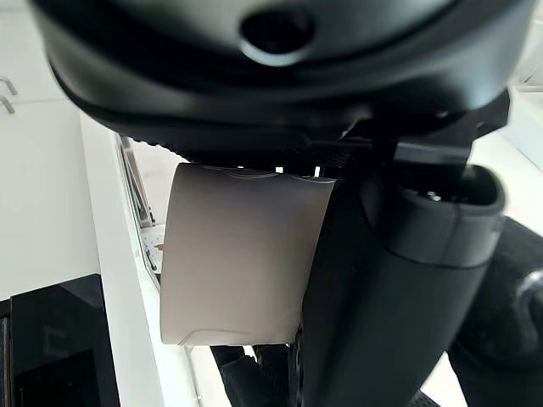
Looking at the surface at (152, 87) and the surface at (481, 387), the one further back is the surface at (481, 387).
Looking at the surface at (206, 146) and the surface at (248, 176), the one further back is the surface at (248, 176).
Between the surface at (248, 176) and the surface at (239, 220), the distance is 1.6 centimetres.
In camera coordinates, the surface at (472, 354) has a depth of 6.8 centimetres.
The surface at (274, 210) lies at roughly 8.9 centimetres from the camera.
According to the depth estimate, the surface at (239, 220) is 8.8 centimetres from the camera.
